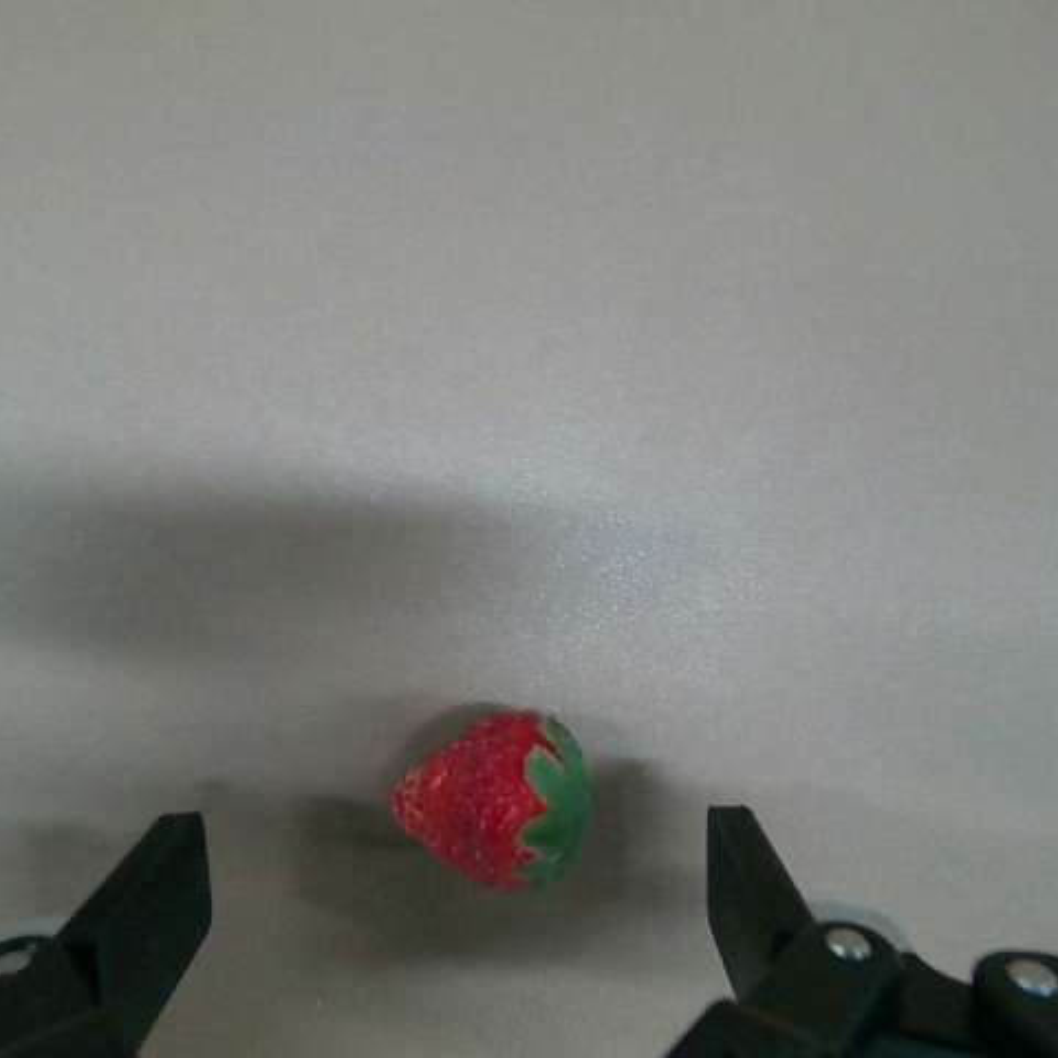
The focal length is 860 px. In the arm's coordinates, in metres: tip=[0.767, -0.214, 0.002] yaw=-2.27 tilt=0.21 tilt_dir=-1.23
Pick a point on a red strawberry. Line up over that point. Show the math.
Red strawberry: pixel (499, 803)
Where the gripper would land: (460, 842)
Error right in the image ≈ 0.006 m
Error up in the image ≈ 0.010 m
Image right, in the arm's axes = (cos(yaw), sin(yaw)) = (cos(-2.27), sin(-2.27)) = (-0.644, -0.765)
Image up, in the arm's axes = (-sin(yaw), cos(yaw)) = (0.765, -0.644)
Move = error right × image right + error up × image up = 0.006 × (-0.644, -0.765) + 0.010 × (0.765, -0.644) = (0.004, -0.011) m
Target = tip + move = (0.767, -0.214) + (0.004, -0.011) = (0.771, -0.225) m
Length of the move = √(0.004² + (-0.011)²) = 0.012 m
Lined up before the move (within 0.02 m)? 0.012 < 0.02, so yes
